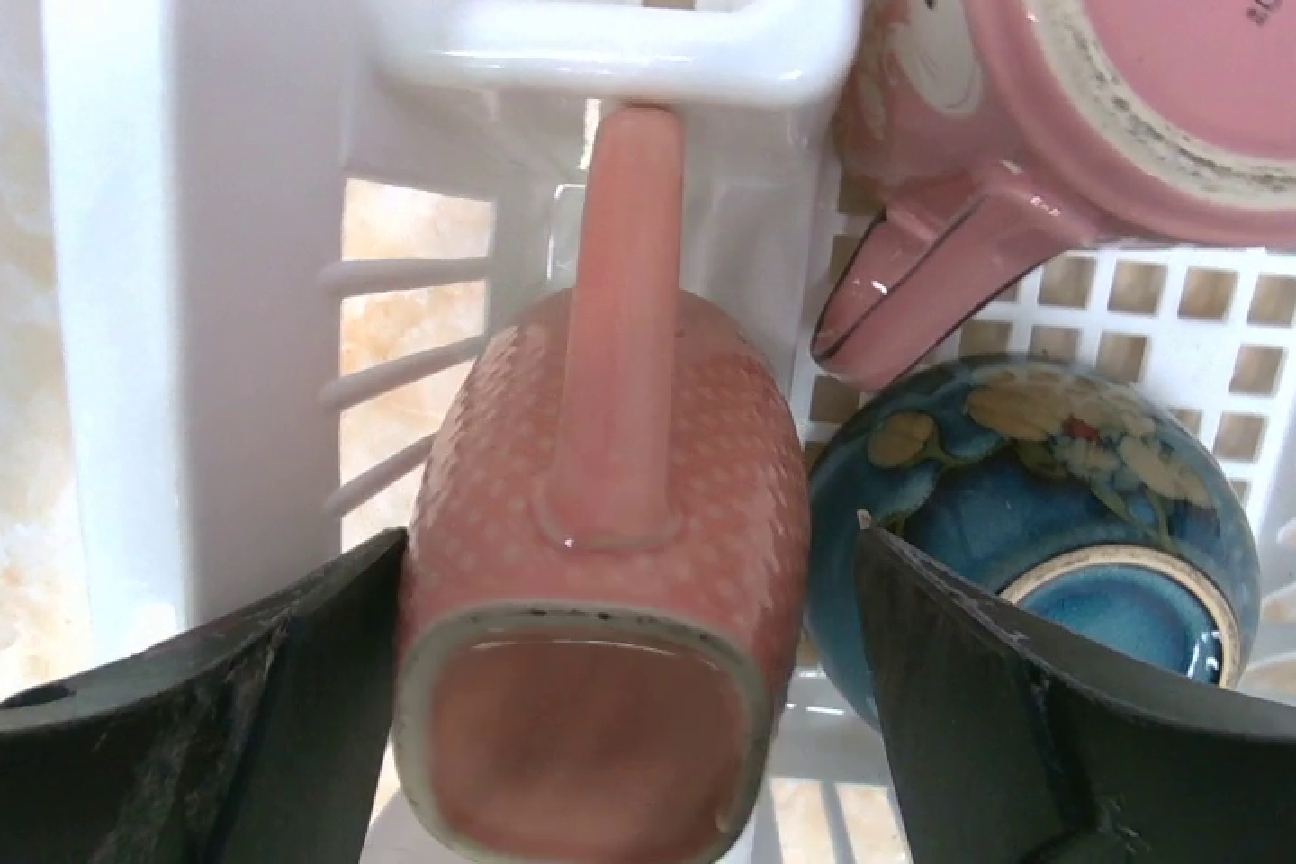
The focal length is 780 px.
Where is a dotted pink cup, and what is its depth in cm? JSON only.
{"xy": [616, 470], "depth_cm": 10.2}
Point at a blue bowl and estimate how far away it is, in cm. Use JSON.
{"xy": [1046, 513], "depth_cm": 17.1}
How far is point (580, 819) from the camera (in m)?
0.108
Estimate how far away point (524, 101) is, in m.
0.130
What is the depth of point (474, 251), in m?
0.233
